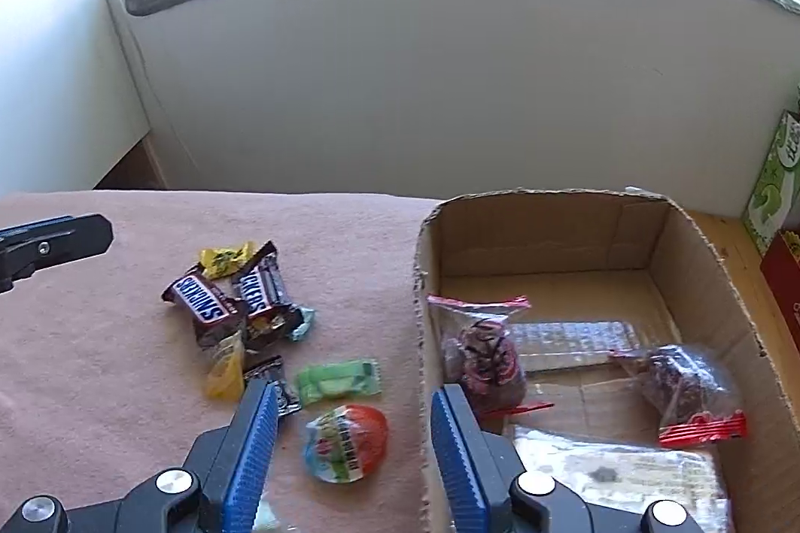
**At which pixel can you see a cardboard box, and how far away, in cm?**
(426, 283), 23.2cm

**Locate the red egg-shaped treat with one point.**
(347, 442)

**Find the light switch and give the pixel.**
no light switch visible

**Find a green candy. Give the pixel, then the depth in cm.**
(339, 379), 25.5cm

